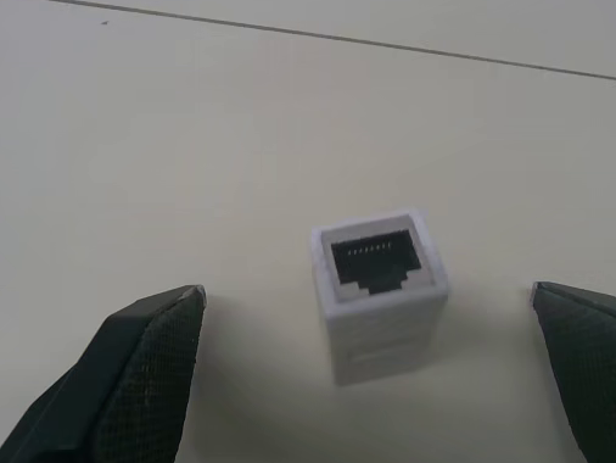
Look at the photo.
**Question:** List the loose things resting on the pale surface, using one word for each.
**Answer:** Coupler

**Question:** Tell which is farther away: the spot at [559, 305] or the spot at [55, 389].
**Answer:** The spot at [559, 305]

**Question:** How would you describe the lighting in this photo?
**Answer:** The lighting is dim and soft, with the lower part of the surface in shadow.

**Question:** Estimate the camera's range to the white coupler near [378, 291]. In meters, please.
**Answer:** About 0.087 m

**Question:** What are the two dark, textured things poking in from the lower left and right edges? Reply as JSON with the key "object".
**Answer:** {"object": "gripper fingers"}

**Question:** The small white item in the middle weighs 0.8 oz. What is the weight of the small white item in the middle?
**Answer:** 0.8 oz

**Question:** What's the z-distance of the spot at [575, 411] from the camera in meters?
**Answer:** About 0.079 m

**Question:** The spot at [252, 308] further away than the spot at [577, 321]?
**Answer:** Yes

